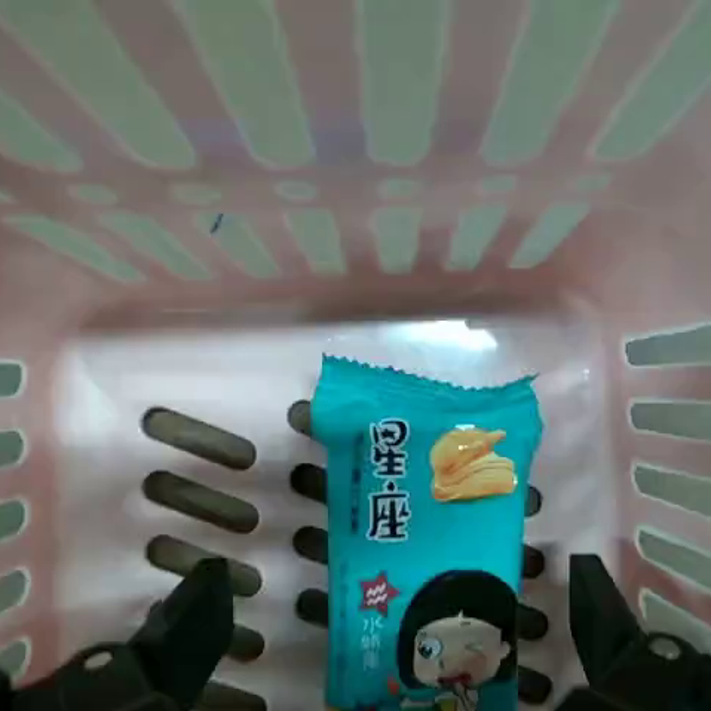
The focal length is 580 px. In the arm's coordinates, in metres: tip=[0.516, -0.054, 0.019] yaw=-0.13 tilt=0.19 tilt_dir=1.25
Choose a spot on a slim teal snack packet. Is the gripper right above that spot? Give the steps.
Slim teal snack packet: pixel (422, 551)
Going straight down, the gripper lands at: (405, 560)
Error right in the image ≈ 0.005 m
Error up in the image ≈ 0.010 m
Image right, in the arm's axes = (cos(yaw), sin(yaw)) = (cos(-0.13), sin(-0.13)) = (0.992, -0.130)
Image up, in the arm's axes = (-sin(yaw), cos(yaw)) = (0.130, 0.992)
Move = error right · image right + error up · image up = 0.005 · (0.992, -0.130) + 0.010 · (0.130, 0.992) = (0.006, 0.009) m
Target = tip + move = (0.516, -0.054) + (0.006, 0.009) = (0.522, -0.045) m
Distance to move = √(0.006² + 0.009²) = 0.011 m
Lined up (within 0.02 m)? 0.011 < 0.02, so yes
